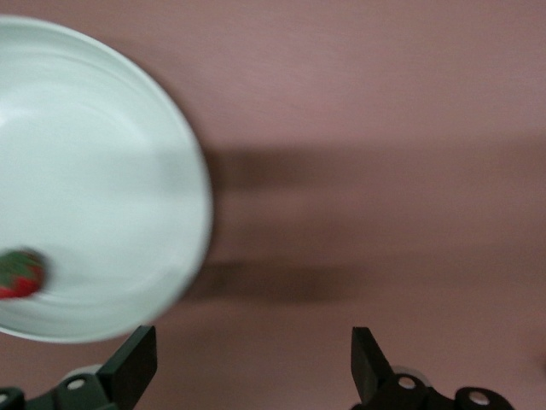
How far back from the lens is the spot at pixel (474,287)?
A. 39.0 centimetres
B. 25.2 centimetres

B.

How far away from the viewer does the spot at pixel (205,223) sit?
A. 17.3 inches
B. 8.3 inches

B.

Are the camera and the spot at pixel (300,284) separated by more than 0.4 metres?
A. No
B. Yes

A.

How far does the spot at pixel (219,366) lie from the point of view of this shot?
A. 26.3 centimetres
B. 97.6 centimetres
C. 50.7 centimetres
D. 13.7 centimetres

A.

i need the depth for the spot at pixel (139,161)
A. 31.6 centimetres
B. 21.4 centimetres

B.

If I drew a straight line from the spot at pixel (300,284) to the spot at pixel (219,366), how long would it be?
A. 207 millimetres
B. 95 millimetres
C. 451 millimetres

B.

